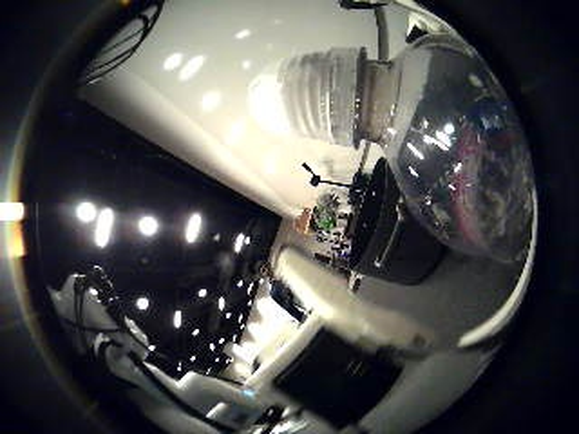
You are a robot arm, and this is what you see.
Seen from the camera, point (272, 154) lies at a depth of 116.8 cm.
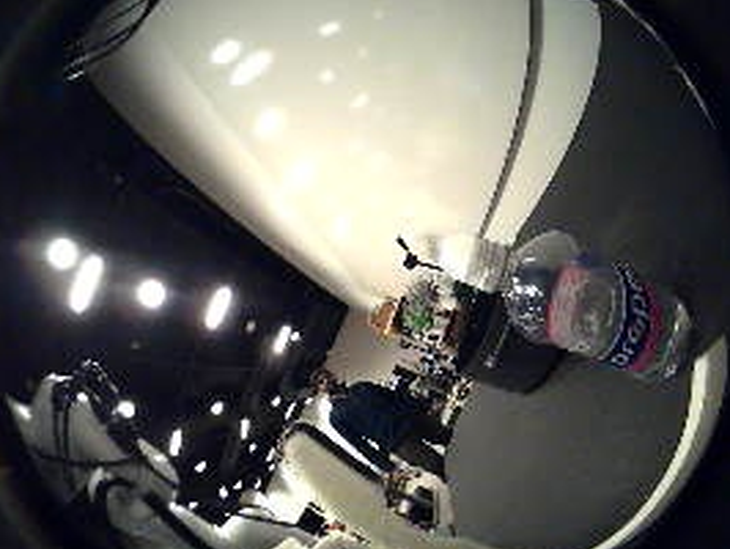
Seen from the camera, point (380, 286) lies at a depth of 269.2 cm.
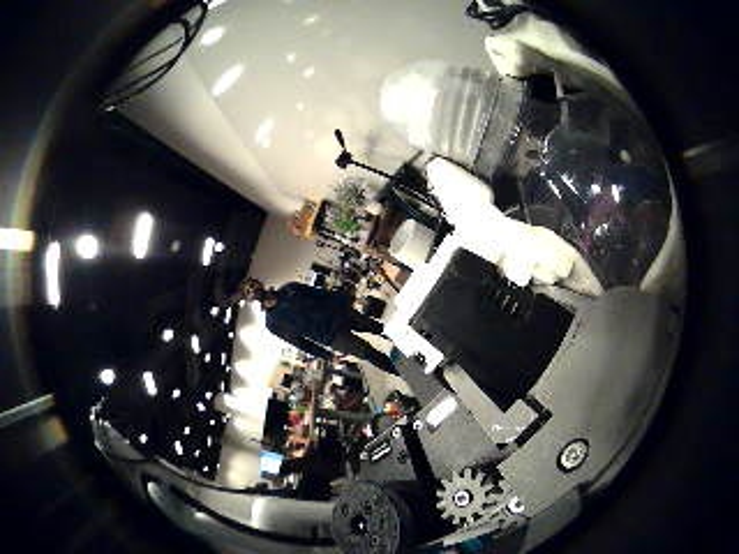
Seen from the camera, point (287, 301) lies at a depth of 139.2 cm.
